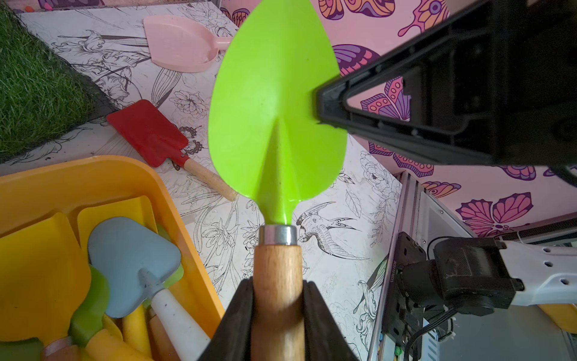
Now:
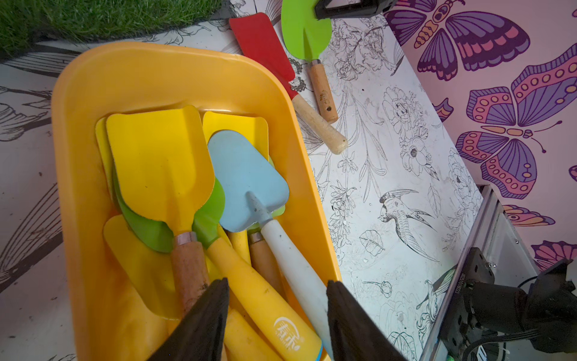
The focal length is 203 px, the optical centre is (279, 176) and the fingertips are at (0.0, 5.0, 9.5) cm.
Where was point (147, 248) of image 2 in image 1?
out of view
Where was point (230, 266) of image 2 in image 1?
[106, 357]
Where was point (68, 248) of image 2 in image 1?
out of view
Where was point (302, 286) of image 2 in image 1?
[183, 349]
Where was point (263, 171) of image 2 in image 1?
[153, 244]
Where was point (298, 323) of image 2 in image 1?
out of view
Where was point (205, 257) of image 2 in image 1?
[82, 357]
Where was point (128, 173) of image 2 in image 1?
out of view
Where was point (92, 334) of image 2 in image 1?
out of view
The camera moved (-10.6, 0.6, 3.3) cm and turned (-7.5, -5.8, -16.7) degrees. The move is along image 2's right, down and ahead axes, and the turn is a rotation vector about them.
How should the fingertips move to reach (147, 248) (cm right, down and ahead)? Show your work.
Match in image 1: out of view, so can't triangulate
Depth ≈ 14.7 cm
Right of the camera ≈ -9.6 cm
Down from the camera ≈ 4.8 cm
From the fingertips = (right, down, depth) - fingertips = (-9.6, 4.8, 14.7) - (0.0, 5.0, 9.5) = (-9.6, -0.2, 5.2) cm
Between the fingers? no
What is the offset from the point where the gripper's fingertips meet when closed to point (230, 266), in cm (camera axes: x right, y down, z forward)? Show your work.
Match in image 1: (106, 357)
Lens distortion: small
With the camera's turn undone = (106, 357) rotated by (7.5, 5.8, 16.7) degrees = (117, 259)
Shift in x = 117 - 230 = -113 px
Pixels from centre = 117 - 279 = -162 px
Depth = (focal length · move right - pixels from centre · move ahead) / shift = (203 · (-10.6) - (-162) · 3.3) / (-113) = (-2151.8 - (-534.6)) / (-113) = -1617.2 / (-113) = 14.3 cm
Right of the camera ≈ -3.4 cm
Down from the camera ≈ 5.9 cm
From the fingertips = (right, down, depth) - fingertips = (-3.4, 5.9, 14.3) - (0.0, 5.0, 9.5) = (-3.4, 0.9, 4.8) cm
Between the fingers? no
